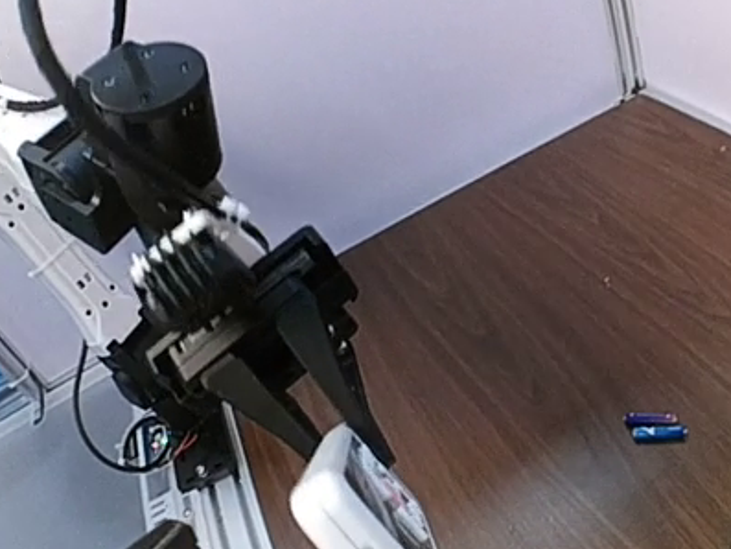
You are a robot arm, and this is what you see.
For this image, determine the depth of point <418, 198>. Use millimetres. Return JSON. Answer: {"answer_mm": 871}
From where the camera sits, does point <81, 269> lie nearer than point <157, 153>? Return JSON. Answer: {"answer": false}
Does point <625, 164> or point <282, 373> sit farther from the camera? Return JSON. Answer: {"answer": "point <625, 164>"}
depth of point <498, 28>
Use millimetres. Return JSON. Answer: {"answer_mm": 790}
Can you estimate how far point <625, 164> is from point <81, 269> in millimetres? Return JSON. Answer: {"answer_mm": 633}
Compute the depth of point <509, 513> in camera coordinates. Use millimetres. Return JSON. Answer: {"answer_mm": 467}
